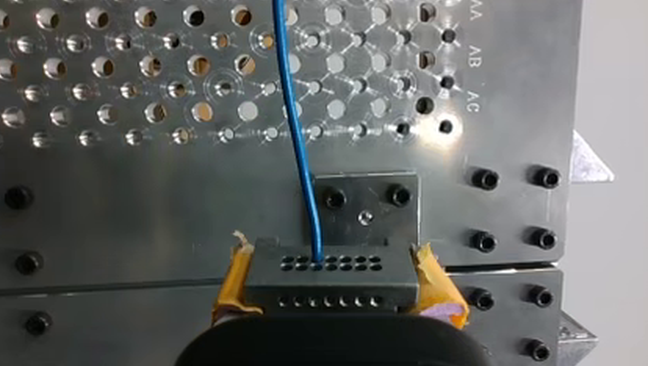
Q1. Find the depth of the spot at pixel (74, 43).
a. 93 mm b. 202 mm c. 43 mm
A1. b

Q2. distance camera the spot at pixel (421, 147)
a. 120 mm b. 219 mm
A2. b

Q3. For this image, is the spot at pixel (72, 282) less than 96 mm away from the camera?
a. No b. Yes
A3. a

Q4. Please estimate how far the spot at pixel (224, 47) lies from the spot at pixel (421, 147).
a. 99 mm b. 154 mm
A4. a

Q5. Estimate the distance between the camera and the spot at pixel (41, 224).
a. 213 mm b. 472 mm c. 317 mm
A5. a

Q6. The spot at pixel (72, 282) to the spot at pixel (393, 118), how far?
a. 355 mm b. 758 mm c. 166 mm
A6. c

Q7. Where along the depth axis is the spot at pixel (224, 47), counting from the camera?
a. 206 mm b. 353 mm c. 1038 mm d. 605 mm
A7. a

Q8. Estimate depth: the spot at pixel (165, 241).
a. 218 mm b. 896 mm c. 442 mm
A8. a

